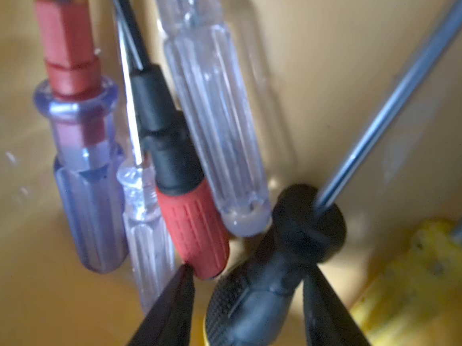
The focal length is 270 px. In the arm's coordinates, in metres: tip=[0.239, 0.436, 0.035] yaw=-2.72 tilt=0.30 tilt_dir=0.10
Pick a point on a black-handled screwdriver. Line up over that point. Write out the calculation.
Black-handled screwdriver: at (243, 319)
Going straight down, the gripper lands at: (240, 290)
Gap right in the picture ≈ 0.002 m
Gap up in the picture ≈ -0.006 m
Picture right, in the arm's axes = (cos(yaw), sin(yaw)) = (cos(-2.72), sin(-2.72)) = (-0.912, -0.409)
Picture up, in the arm's axes = (-sin(yaw), cos(yaw)) = (0.409, -0.912)
Move = gap right × picture right + gap up × picture up = 0.002 × (-0.912, -0.409) + (-0.006) × (0.409, -0.912) = (-0.004, 0.005) m
Target = tip + move = (0.239, 0.436) + (-0.004, 0.005) = (0.235, 0.441) m
Distance to move = √((-0.004)² + 0.005²) = 0.006 m
Lined up before the move (within 0.02 m)? 0.006 < 0.02, so yes
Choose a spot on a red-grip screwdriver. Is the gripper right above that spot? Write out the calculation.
Red-grip screwdriver: at (193, 233)
Going straight down, the gripper lands at: (240, 290)
Gap right in the picture ≈ -0.017 m
Gap up in the picture ≈ 0.022 m
Picture right, in the arm's axes = (cos(yaw), sin(yaw)) = (cos(-2.72), sin(-2.72)) = (-0.912, -0.409)
Picture up, in the arm's axes = (-sin(yaw), cos(yaw)) = (0.409, -0.912)
Move = gap right × picture right + gap up × picture up = -0.017 × (-0.912, -0.409) + 0.022 × (0.409, -0.912) = (0.025, -0.013) m
Target = tip + move = (0.239, 0.436) + (0.025, -0.013) = (0.264, 0.423) m
Distance to move = √(0.025² + (-0.013)²) = 0.028 m
Lined up (within 0.02 m)? 0.028 ≥ 0.02, so no
